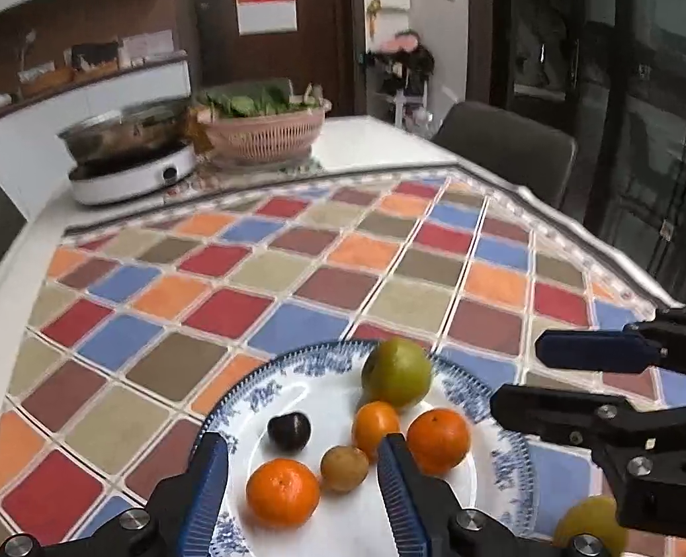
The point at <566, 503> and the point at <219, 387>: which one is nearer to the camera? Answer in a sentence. The point at <566, 503> and the point at <219, 387> differ in depth, and the closer of them is the point at <566, 503>.
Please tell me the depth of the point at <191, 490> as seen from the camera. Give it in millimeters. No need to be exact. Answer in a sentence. Seen from the camera, the point at <191, 490> lies at a depth of 82 millimeters.
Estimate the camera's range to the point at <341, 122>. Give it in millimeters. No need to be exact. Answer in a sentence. Seen from the camera, the point at <341, 122> lies at a depth of 1100 millimeters.
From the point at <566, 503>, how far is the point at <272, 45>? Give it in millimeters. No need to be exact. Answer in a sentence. The Euclidean distance from the point at <566, 503> to the point at <272, 45> measures 2402 millimeters.
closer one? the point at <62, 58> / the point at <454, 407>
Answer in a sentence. Of the point at <62, 58> and the point at <454, 407>, the camera is closer to the point at <454, 407>.
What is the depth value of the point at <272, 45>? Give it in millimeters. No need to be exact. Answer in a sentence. Relative to the camera, the point at <272, 45> sits at a depth of 2028 millimeters.
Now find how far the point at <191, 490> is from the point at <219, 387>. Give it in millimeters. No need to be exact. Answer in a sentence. The Euclidean distance from the point at <219, 387> to the point at <191, 490> measures 219 millimeters.
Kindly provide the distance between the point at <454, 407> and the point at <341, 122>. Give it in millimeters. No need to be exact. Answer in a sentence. The distance of the point at <454, 407> from the point at <341, 122> is about 991 millimeters.
